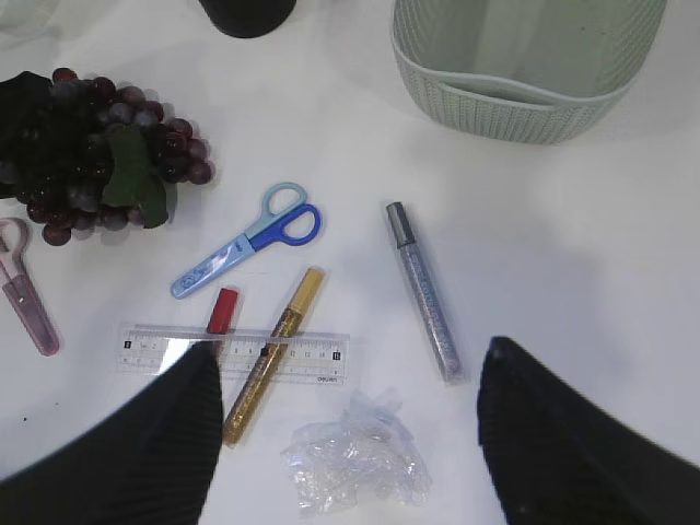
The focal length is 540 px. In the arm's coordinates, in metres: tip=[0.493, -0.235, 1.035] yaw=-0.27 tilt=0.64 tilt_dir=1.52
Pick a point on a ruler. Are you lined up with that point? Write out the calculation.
Ruler: at (235, 352)
Going straight down, the gripper lands at: (399, 350)
Error right in the image: about -0.113 m
Error up in the image: about 0.000 m
Image right, in the arm's axes = (cos(yaw), sin(yaw)) = (cos(-0.27), sin(-0.27)) = (0.964, -0.267)
Image up, in the arm's axes = (-sin(yaw), cos(yaw)) = (0.267, 0.964)
Move = error right * image right + error up * image up = -0.113 * (0.964, -0.267) + 0.000 * (0.267, 0.964) = (-0.109, 0.030) m
New position = tip + move = (0.493, -0.235) + (-0.109, 0.030) = (0.384, -0.205) m
Distance to move = sqrt((-0.109)^2 + 0.030^2) = 0.113 m
Lined up (within 0.02 m)? 0.113 >= 0.02, so no
